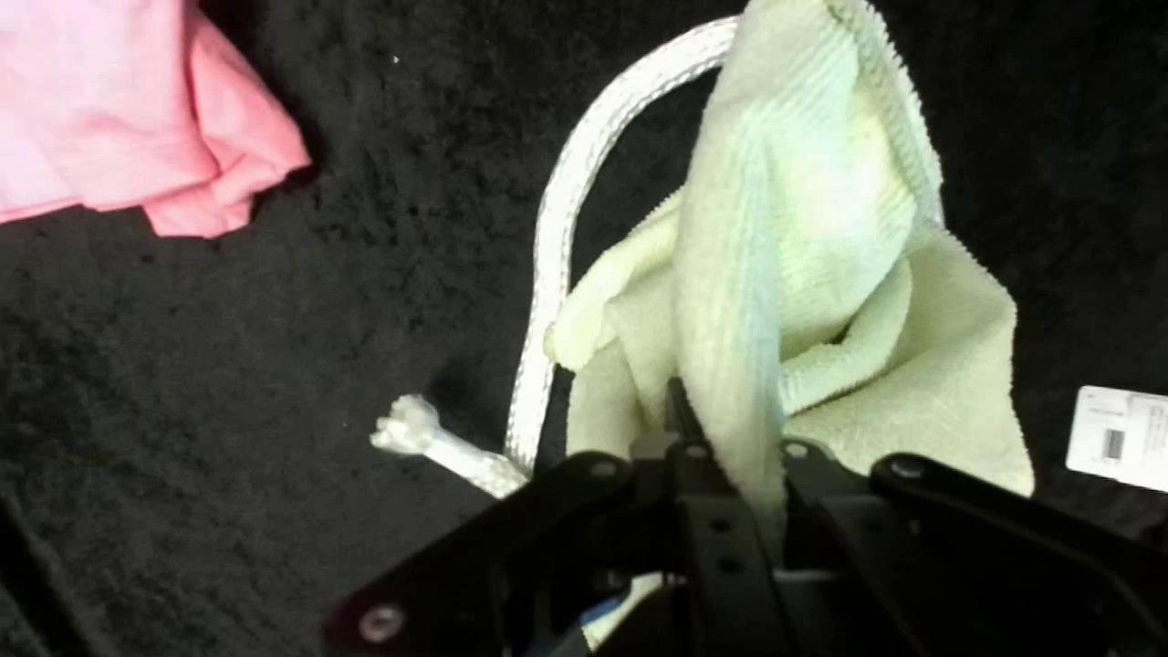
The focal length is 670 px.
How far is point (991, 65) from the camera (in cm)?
21.1
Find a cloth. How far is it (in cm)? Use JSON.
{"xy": [143, 121], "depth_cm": 21.0}
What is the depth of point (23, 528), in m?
0.301
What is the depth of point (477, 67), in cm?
22.5
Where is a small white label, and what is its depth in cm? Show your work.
Pixel: (1117, 450)
Opposite edges: (1116, 479), (1132, 391)
Size in pixels = √((1132 - 1116)² + (479 - 391)²) = 89 px
Real size ≈ 3.2 cm
Depth = focal length × real size / size in pixels = 670 × 3.2 / 89 = 24.1 cm
